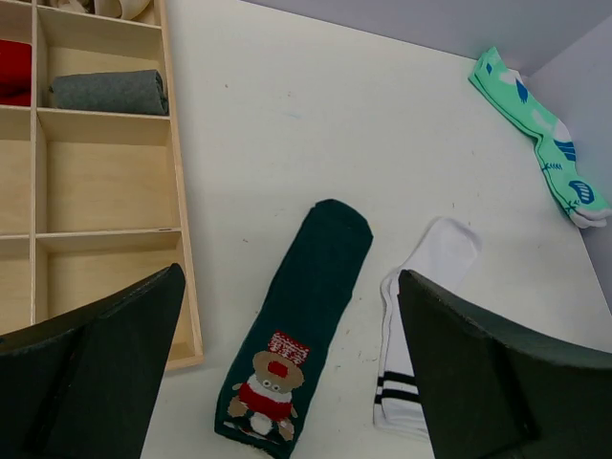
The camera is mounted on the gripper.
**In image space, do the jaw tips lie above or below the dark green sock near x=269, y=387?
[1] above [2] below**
1

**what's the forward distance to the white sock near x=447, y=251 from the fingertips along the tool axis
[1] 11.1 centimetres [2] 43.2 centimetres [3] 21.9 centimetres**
3

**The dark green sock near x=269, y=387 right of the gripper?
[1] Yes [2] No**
2

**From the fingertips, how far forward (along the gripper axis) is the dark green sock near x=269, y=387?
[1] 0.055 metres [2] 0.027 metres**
2

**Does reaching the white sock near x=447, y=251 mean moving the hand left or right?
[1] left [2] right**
2

